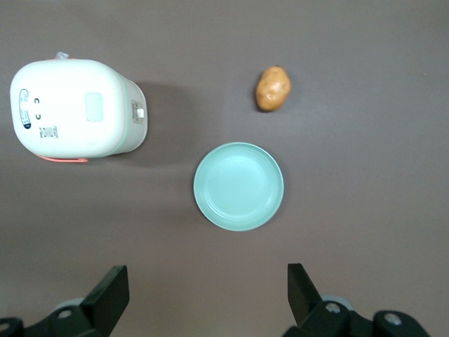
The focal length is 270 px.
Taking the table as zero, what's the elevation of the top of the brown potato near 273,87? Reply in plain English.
The top of the brown potato near 273,87 is 55 millimetres above the table.
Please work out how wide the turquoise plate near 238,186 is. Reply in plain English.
In reality, the turquoise plate near 238,186 is 197 millimetres wide.
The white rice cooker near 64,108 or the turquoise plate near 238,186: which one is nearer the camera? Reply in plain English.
Looking at the white rice cooker near 64,108 and the turquoise plate near 238,186, what sits nearer the lens is the white rice cooker.
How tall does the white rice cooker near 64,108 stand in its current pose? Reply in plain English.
In this pose, the height of the white rice cooker near 64,108 is 182 millimetres.
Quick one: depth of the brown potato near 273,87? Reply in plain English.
The photo places the brown potato near 273,87 at a depth of 541 millimetres.
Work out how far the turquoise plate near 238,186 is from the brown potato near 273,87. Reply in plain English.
The real-world distance between the turquoise plate near 238,186 and the brown potato near 273,87 is approximately 226 millimetres.
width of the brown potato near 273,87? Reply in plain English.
The breadth of the brown potato near 273,87 is about 65 millimetres.
